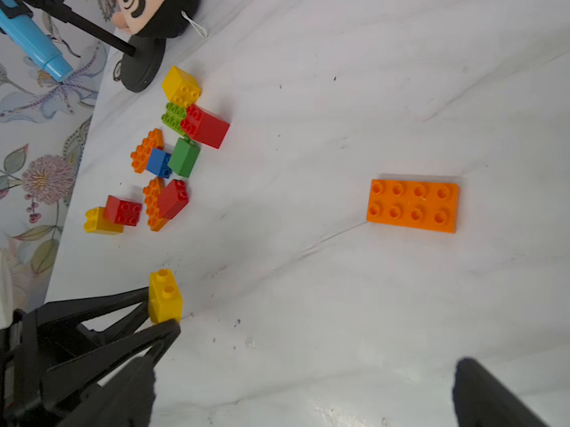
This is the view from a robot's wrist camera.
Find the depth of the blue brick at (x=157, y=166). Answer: 44.8 cm
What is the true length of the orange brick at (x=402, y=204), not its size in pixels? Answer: 6.3 cm
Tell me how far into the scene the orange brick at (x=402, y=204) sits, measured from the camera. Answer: 25.1 cm
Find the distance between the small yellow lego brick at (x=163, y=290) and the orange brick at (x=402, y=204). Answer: 18.0 cm
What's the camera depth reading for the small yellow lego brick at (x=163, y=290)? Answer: 23.5 cm
